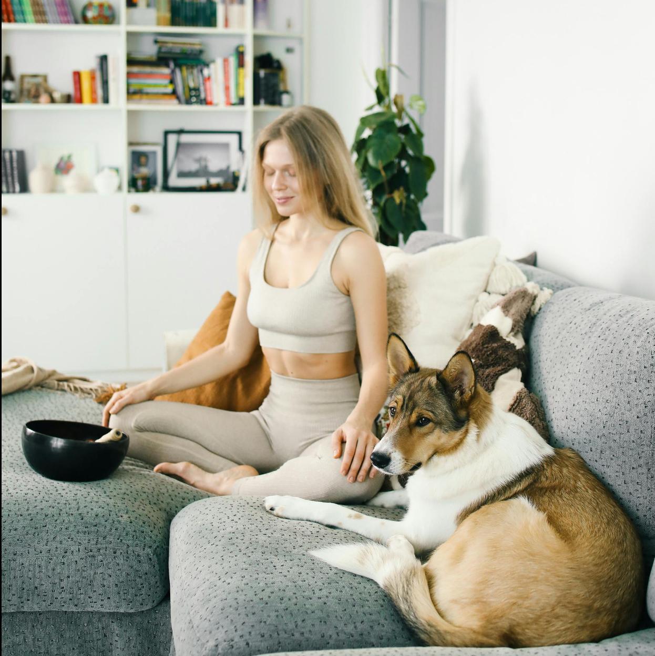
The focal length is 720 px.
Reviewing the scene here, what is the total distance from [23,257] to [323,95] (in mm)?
2187

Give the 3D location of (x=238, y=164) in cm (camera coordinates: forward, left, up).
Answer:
(472, 59, 108)

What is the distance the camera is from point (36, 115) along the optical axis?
4.55m

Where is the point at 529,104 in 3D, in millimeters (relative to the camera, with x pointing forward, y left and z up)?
(2334, -659, 727)

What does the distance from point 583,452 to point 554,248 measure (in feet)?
3.35

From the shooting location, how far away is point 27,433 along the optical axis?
1582 mm

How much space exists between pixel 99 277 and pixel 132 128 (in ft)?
3.30

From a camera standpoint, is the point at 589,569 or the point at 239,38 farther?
the point at 239,38

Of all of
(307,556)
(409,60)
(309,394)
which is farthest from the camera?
(409,60)

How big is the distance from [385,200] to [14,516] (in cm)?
233

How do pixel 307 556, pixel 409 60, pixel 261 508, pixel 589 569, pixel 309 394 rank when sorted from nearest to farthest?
pixel 589 569, pixel 307 556, pixel 261 508, pixel 309 394, pixel 409 60

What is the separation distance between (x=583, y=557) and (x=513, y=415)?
0.34m

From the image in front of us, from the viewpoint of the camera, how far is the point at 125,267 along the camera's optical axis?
448 cm

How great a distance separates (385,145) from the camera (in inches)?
124

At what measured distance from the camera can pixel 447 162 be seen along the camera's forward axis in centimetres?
329

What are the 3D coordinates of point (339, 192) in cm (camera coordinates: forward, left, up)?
(195, -3, 37)

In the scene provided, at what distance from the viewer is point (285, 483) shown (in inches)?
64.7

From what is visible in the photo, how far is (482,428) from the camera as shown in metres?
1.29

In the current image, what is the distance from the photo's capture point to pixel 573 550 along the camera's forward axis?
1.09 meters

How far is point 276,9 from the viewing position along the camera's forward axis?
185 inches

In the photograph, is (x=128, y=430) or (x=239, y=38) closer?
(x=128, y=430)

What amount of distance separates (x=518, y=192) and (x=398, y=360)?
4.24ft
